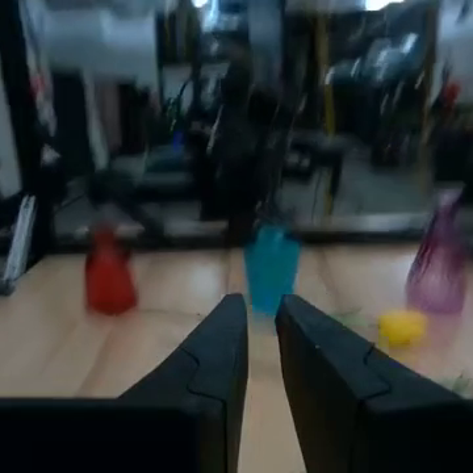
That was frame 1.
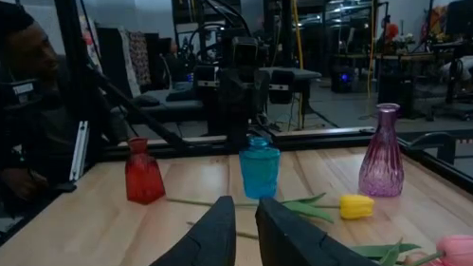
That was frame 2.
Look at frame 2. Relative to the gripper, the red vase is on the left.
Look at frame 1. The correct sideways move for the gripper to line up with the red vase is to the left.
